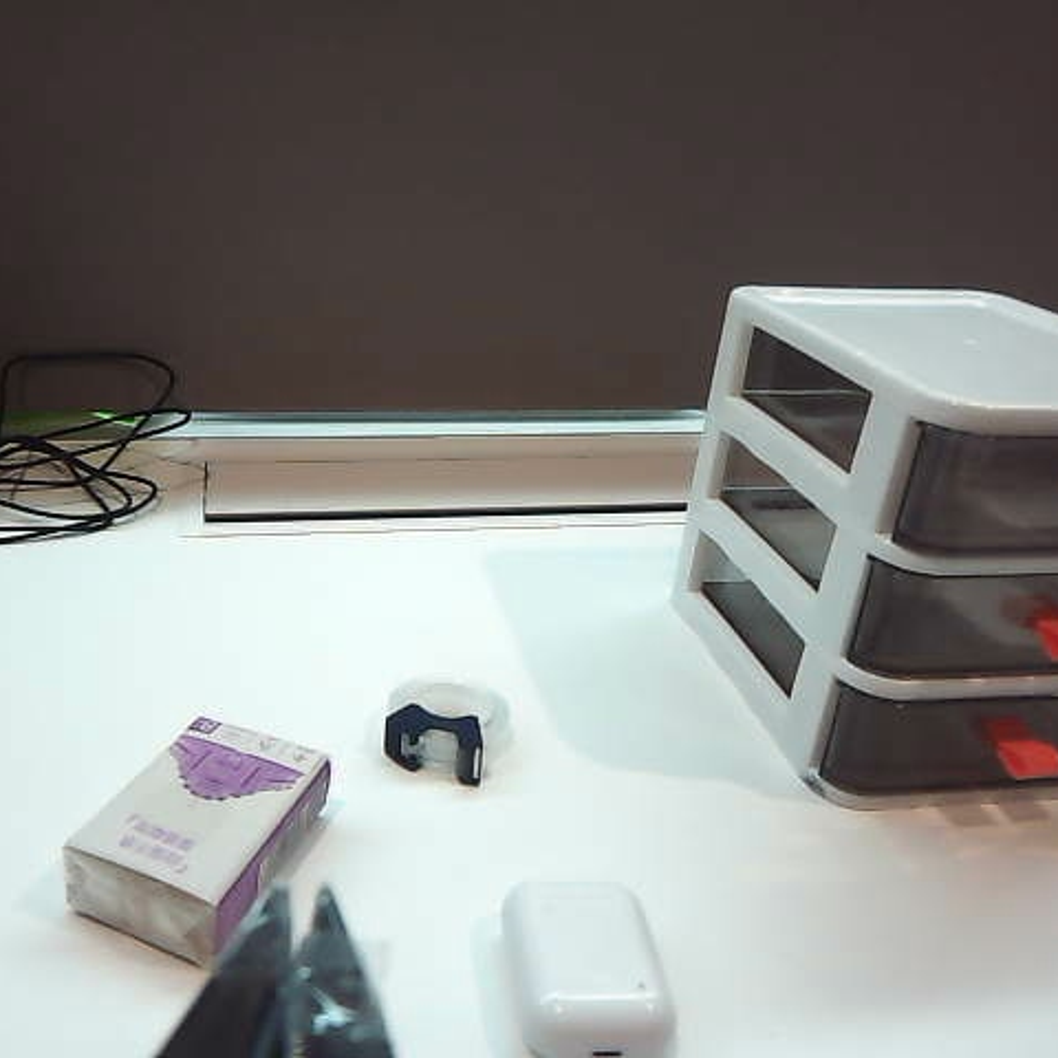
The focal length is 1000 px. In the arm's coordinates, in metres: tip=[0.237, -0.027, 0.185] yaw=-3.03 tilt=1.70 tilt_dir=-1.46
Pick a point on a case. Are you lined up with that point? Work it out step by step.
Case: at (585, 966)
Where the gripper would land, going straight down: below the image
Error right in the image ≈ 0.063 m
Error up in the image ≈ 0.140 m
Image right, in the arm's axes = (cos(yaw), sin(yaw)) = (cos(-3.03), sin(-3.03)) = (-0.994, -0.111)
Image up, in the arm's axes = (-sin(yaw), cos(yaw)) = (0.111, -0.994)
Move = error right × image right + error up × image up = 0.063 × (-0.994, -0.111) + 0.140 × (0.111, -0.994) = (-0.047, -0.146) m
Target = tip + move = (0.237, -0.027) + (-0.047, -0.146) = (0.190, -0.173) m
Length of the move = √((-0.047)² + (-0.146)²) = 0.153 m
Lined up (within 0.02 m)? 0.153 ≥ 0.02, so no
